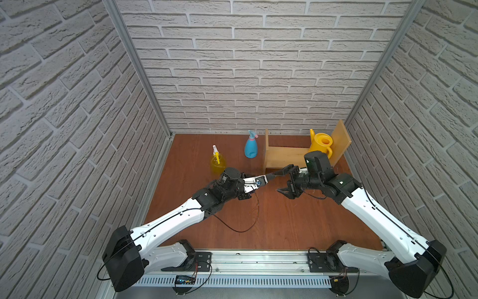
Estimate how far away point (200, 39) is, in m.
0.817
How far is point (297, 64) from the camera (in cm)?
90.8
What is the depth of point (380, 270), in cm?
49.3
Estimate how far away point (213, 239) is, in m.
0.817
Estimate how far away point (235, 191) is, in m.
0.643
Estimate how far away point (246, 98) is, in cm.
105.7
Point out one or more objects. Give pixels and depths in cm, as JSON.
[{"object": "black round connector box", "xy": [339, 284], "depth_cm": 71.1}, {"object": "small blue spray bottle", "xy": [250, 149], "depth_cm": 105.4}]
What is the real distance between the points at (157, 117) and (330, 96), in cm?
104.3
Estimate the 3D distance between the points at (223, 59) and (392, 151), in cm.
90.5
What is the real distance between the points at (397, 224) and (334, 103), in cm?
81.5
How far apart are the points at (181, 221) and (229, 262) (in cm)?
41.7
